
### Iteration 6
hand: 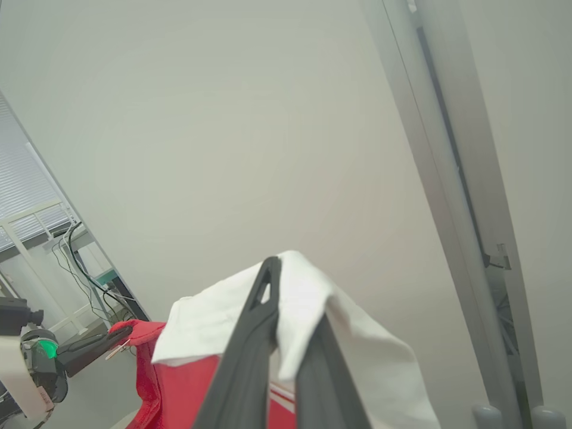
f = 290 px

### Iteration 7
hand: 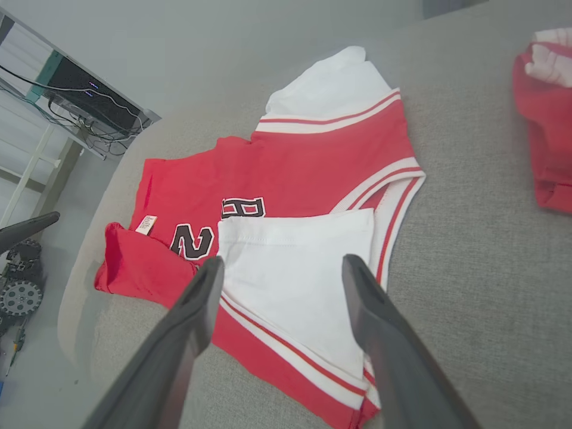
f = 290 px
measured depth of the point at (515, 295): 6.1 inches
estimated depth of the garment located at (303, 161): 10.9 inches
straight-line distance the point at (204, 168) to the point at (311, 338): 10.6 inches
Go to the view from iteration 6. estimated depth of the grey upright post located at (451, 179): 11.5 inches
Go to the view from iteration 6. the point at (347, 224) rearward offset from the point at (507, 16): 6.9 inches
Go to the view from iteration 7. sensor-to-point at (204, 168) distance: 15.3 inches
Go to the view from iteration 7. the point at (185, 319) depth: 3.0 inches
